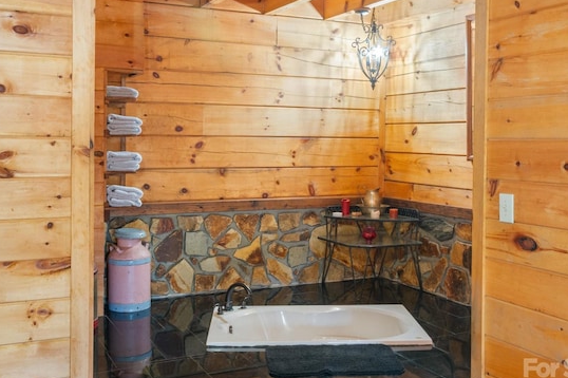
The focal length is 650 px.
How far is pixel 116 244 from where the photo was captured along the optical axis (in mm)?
4936

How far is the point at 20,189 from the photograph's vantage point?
2.16 metres

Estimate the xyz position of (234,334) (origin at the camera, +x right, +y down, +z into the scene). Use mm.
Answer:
(-324, 960, 4266)

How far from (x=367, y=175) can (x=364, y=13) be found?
1.50 m

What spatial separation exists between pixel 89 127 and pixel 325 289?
3.61 meters

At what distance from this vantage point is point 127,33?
15.2 ft

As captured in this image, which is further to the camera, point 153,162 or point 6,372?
point 153,162

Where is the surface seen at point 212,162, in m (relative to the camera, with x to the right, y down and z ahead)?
(-0.59, -0.22, 5.36)

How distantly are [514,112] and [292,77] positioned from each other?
350 cm

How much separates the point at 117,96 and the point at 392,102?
248 centimetres

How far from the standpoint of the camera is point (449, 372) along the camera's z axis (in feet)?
11.7

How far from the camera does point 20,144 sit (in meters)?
2.15

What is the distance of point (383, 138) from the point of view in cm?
601

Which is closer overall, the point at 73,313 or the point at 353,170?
the point at 73,313

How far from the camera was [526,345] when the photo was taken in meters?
2.24

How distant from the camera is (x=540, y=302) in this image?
2.19 metres

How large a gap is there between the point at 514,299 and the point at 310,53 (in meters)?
3.79

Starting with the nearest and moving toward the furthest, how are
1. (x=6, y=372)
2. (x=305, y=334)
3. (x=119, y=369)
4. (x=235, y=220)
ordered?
(x=6, y=372) → (x=119, y=369) → (x=305, y=334) → (x=235, y=220)

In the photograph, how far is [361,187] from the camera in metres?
5.98

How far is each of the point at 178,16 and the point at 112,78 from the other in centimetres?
74

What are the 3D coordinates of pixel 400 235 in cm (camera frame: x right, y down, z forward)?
(103, 42, 569)

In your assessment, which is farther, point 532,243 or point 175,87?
point 175,87

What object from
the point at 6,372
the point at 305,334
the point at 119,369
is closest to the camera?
the point at 6,372
